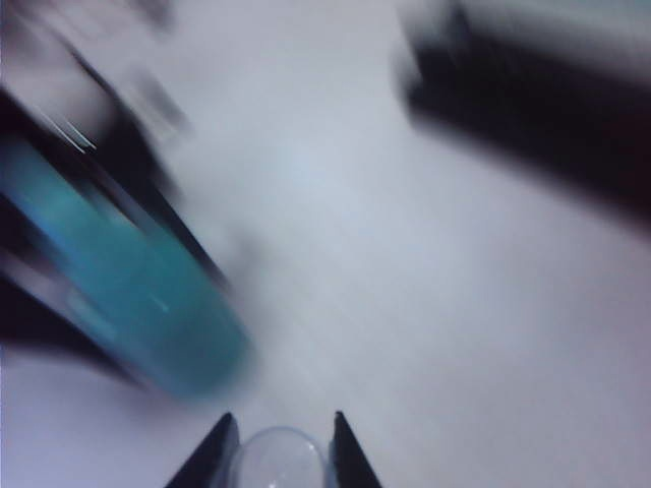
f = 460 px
**Question:** I'd like the distance from the camera to point [160, 355]. I need it in inches.
**Answer:** 6.9 inches

**Question:** What's the z-distance of point [496, 45] from the camera, in inches?
**Answer:** 9.6 inches

**Question:** what depth is point [200, 414] at
I need it in inches.
**Answer:** 8.7 inches

**Question:** Checking: how far is point [158, 50] from my camera right now, in inches?
**Answer:** 17.6 inches

**Question:** What's the depth of point [225, 333] in this frame, in inches?
**Answer:** 7.9 inches

**Question:** How far is point [161, 141] from me, looking through this camera, in inches?
**Answer:** 14.1 inches

**Question:** Along the viewing direction, how far away is point [80, 298], in inches?
**Answer:** 6.3 inches

